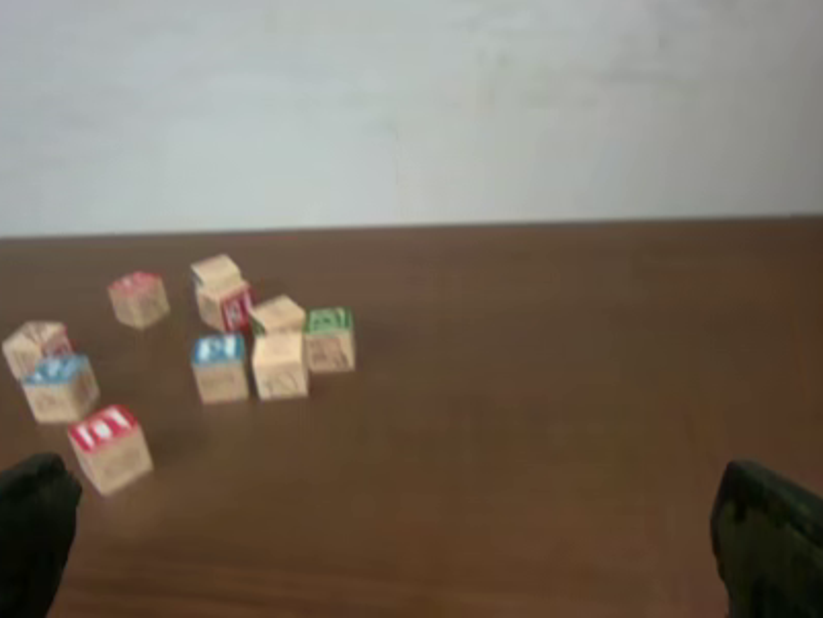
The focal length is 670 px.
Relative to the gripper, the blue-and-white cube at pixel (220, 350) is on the left.
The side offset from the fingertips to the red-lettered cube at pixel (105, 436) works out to 15.4 centimeters to the left.
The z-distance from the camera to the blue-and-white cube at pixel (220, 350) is 42.1 centimeters.
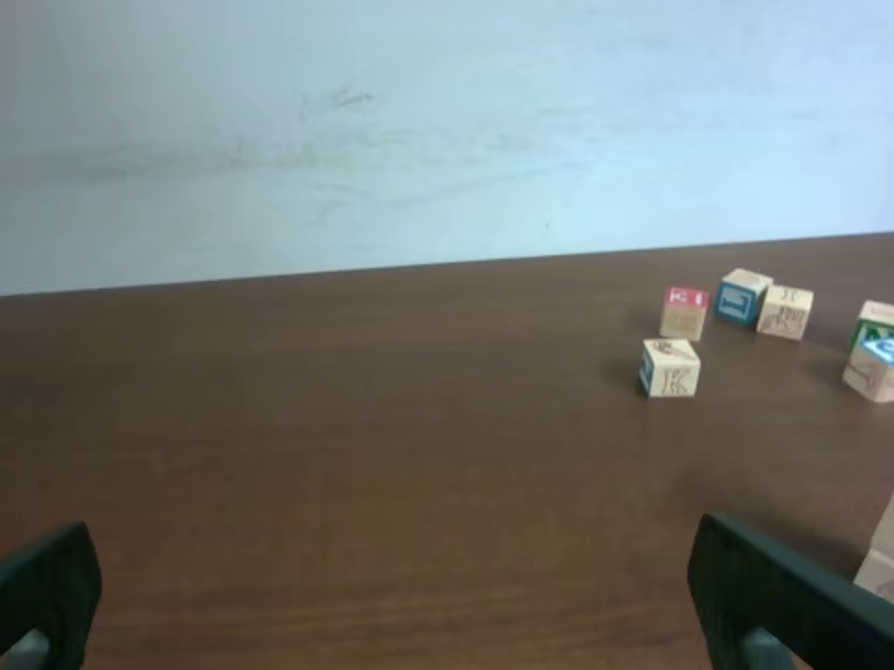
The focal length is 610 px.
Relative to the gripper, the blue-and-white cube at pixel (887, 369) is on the right.
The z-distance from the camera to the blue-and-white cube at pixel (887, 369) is 38.6 centimeters.
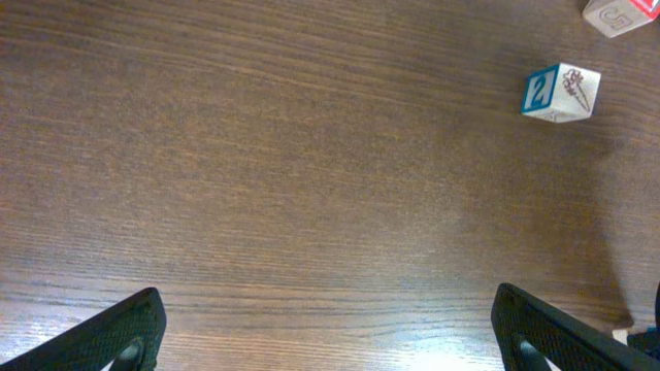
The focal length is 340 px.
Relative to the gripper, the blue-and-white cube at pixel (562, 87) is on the right.
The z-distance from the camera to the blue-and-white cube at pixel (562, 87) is 21.6 centimeters.
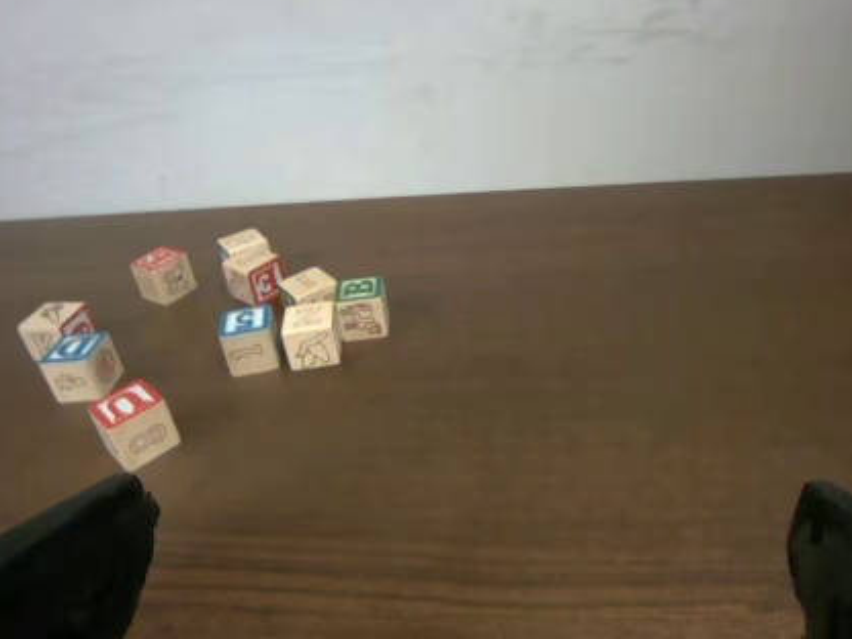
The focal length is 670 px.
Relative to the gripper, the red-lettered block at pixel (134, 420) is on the left.
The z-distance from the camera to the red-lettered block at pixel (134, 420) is 34.0 centimeters.
